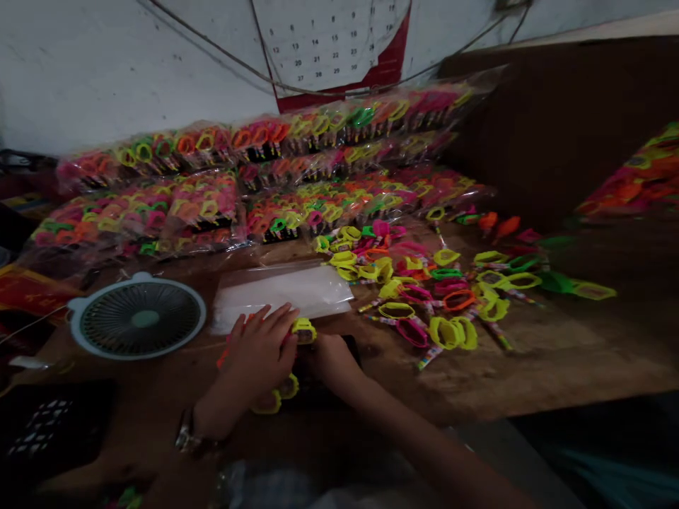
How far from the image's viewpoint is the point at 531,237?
55.6cm

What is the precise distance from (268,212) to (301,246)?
0.149 m

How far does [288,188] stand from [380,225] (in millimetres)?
320

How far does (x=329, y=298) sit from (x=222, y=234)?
1.113 ft

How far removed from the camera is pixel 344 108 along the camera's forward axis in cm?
53.4

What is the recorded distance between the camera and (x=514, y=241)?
0.557 meters

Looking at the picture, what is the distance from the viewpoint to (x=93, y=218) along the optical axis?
1.322 feet

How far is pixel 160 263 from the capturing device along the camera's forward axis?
1.715 feet

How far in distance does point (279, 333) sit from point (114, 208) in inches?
20.69

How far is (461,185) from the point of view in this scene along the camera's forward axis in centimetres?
61.8

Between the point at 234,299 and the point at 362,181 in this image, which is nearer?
the point at 234,299

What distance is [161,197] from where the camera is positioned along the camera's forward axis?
435mm

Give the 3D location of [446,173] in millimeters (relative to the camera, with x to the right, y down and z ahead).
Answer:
(286, -294, 652)

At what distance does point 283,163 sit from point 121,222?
1.412 ft

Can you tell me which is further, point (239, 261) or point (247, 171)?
point (247, 171)

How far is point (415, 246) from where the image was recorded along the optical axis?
19.66 inches

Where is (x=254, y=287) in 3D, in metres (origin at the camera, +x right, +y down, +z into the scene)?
(-0.199, 0.102, 0.488)

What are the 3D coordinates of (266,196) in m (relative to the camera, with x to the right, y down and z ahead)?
(-0.225, -0.241, 0.650)

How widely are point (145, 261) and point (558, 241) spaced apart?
0.987 metres

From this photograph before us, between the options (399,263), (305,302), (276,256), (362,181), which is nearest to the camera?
(305,302)

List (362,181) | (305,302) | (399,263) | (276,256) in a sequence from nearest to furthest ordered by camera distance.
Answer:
(305,302) < (399,263) < (276,256) < (362,181)

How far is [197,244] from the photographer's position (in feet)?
1.702

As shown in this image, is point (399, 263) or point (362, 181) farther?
point (362, 181)
